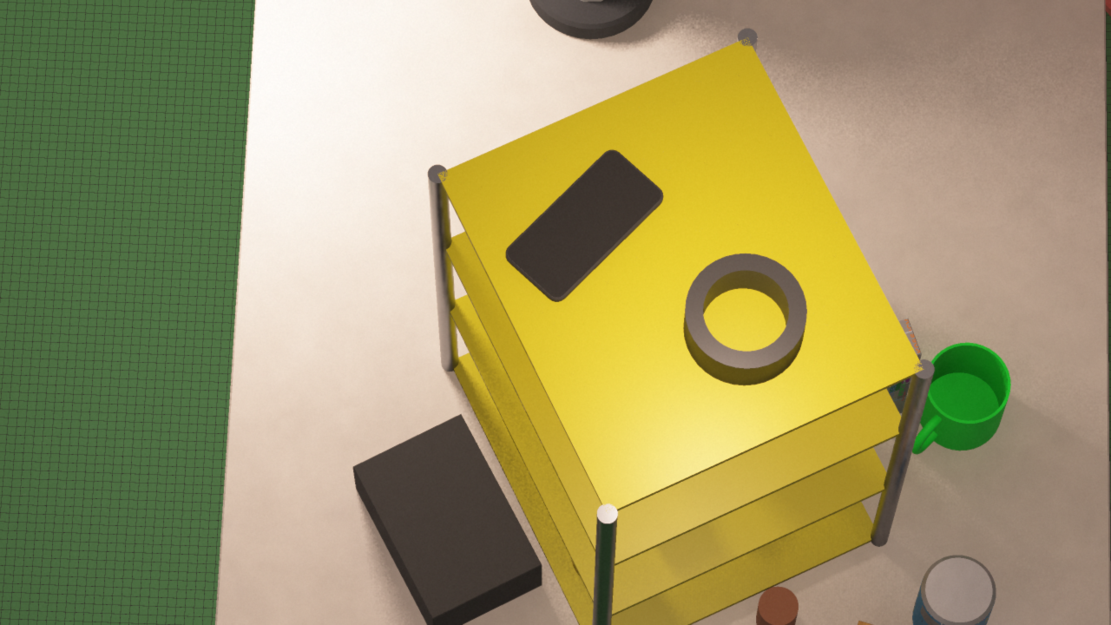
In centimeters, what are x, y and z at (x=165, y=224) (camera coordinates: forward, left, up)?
(512.1, 47.7, 10.8)

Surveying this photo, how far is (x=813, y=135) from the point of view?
438.6cm

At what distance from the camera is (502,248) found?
3772 millimetres

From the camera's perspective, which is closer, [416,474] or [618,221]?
[618,221]

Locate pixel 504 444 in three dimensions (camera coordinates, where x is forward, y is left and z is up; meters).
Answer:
(4.265, 0.052, -0.134)

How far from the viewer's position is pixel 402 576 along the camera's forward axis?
13.850ft

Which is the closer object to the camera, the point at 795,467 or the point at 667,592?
the point at 795,467

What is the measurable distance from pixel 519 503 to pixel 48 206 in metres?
1.104

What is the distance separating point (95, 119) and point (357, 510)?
3.550 ft

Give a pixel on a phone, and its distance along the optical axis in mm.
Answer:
(584, 226), 3771 mm

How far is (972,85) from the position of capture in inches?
173.44

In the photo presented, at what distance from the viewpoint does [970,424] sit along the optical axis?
13.749 feet

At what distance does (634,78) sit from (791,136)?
61.8 centimetres

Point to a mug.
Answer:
[963, 398]

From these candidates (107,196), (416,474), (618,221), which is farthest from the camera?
(107,196)

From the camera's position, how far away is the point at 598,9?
439.5 cm

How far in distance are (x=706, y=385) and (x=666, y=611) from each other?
53.3cm

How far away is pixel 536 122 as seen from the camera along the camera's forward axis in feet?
14.403

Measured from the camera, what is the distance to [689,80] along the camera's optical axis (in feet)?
12.557
